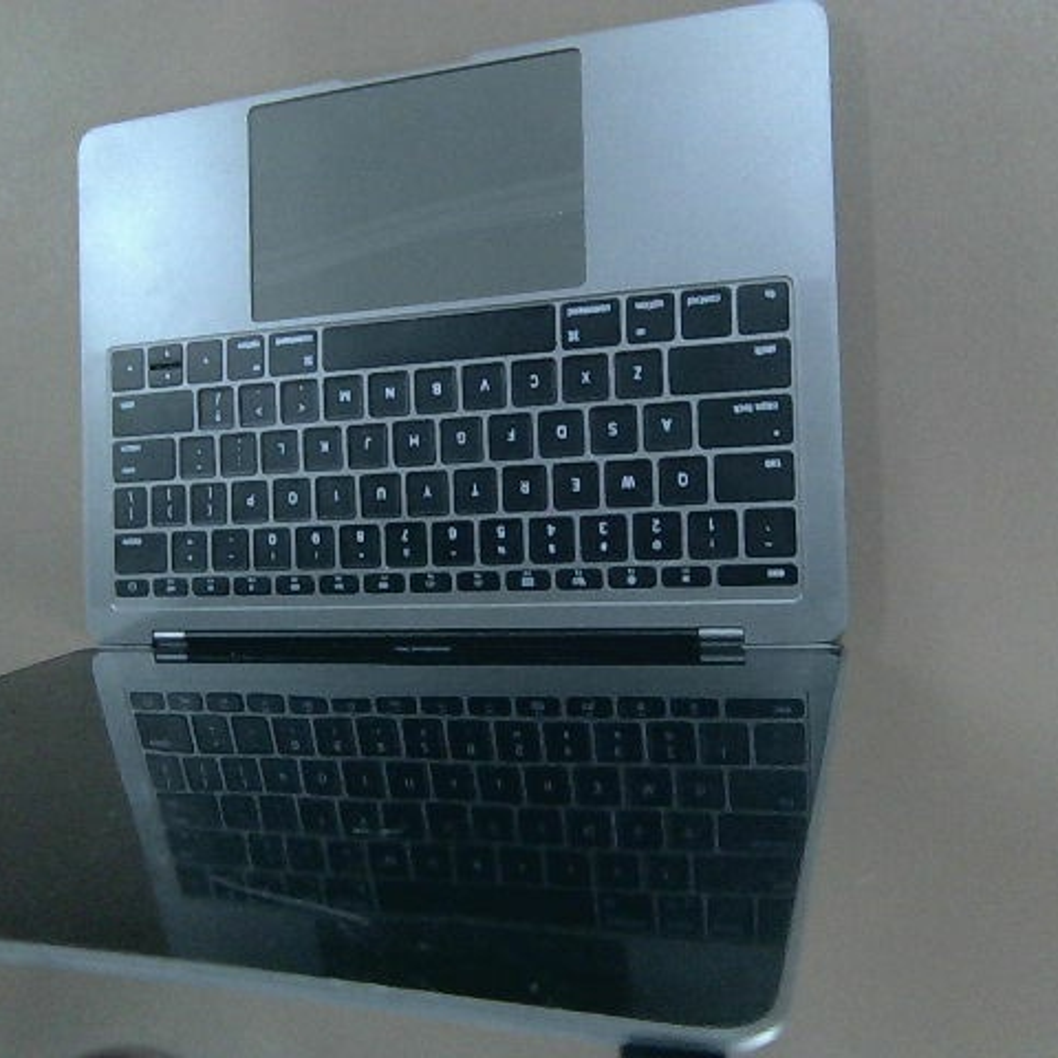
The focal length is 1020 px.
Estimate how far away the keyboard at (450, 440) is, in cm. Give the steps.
Actual size ~ 10.1 cm
Edges: (446, 316), (455, 591)
Apparent size = sqrt((455 - 446)**2 + (591 - 316)**2) = 275 px
Depth = focal length * actual size / apparent size = 1020 * 10.1 / 275 = 37.5 cm
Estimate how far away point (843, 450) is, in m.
0.333
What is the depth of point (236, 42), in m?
0.410
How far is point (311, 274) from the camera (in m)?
0.392
